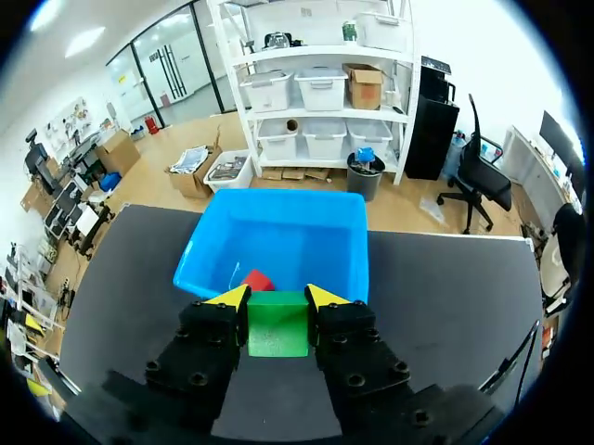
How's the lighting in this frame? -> Bright indoor lighting
distance from camera to pixel (187, 218)? [cm] -> 37.5 cm, roughly.
Estimate the distance from the camera to pixel (203, 163). [cm] -> I'd estimate 140.2 cm.
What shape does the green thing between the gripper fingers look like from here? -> Roughly square, block-like
Range to the green cube at (278, 324)? [cm] -> Somewhere near 9.1 cm.
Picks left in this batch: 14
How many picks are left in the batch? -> There are 14 picks left in this batch.
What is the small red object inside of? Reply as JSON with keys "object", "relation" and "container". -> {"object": "small red object", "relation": "in", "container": "blue bin"}
Compute the depth of pixel (215, 222) in camera coordinates. [cm] -> It's roughly 29.7 cm from the lens.
